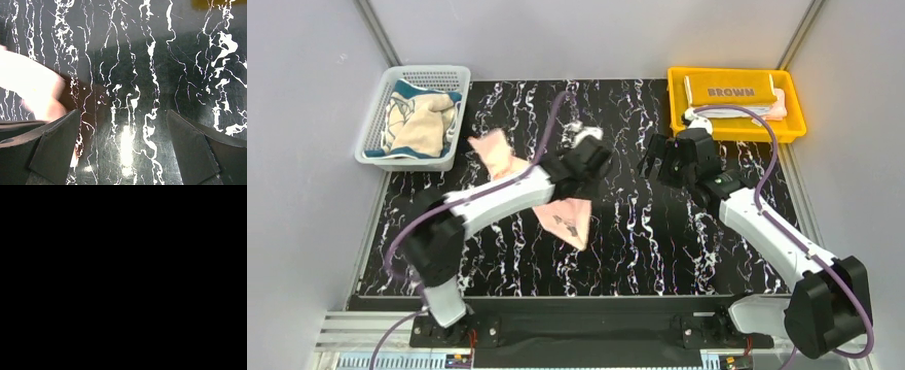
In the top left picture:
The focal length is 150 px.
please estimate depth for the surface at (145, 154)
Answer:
approx. 295 millimeters
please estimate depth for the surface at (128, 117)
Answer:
approx. 307 millimeters
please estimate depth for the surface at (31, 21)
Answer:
approx. 402 millimeters
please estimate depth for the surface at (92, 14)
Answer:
approx. 336 millimeters
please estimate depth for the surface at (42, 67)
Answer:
approx. 387 millimeters
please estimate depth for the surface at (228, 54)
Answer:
approx. 246 millimeters
